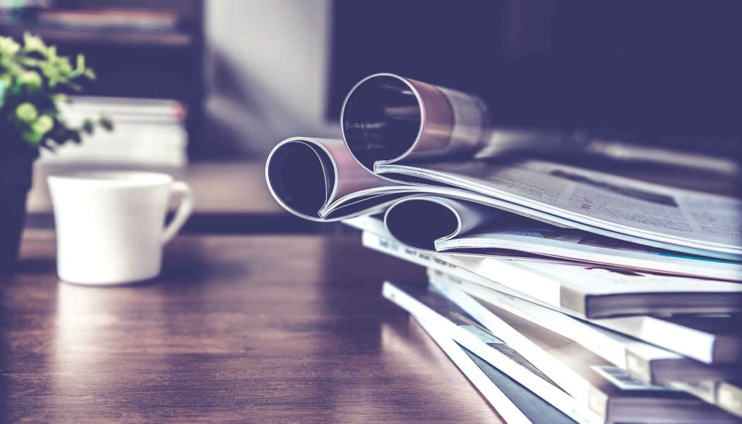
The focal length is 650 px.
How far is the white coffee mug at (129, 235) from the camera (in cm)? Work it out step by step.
Edges: (52, 208), (193, 208)
Actual span ≈ 12.0 cm
Span in pixels = 193 - 52 = 141 px
Depth = focal length × actual span / span in pixels = 650 × 12.0 / 141 = 55.3 cm
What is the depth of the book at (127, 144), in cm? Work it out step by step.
Edges: (42, 154), (187, 159)
Actual span ≈ 34.8 cm
Span in pixels = √((187 - 42)² + (159 - 154)²) = 145 px
Depth = focal length × actual span / span in pixels = 650 × 34.8 / 145 = 156.0 cm
